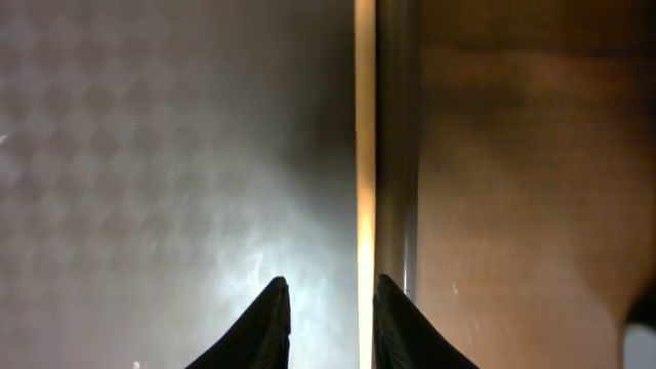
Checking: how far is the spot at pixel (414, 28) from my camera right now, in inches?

4.9in

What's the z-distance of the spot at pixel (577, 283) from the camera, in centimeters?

14.0cm

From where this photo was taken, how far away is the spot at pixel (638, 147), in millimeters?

129mm

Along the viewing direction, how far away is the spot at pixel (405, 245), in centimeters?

13.9cm

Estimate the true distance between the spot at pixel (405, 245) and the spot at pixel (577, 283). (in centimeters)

7.5cm

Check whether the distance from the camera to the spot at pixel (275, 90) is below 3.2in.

no

